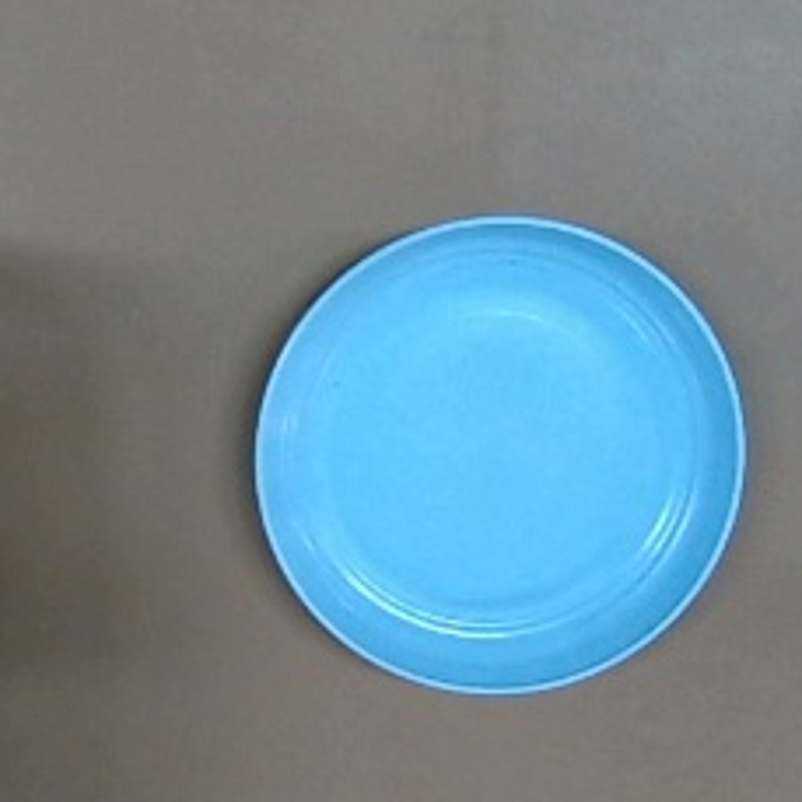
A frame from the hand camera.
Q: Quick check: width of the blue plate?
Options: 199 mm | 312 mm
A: 199 mm
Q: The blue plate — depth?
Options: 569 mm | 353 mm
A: 569 mm
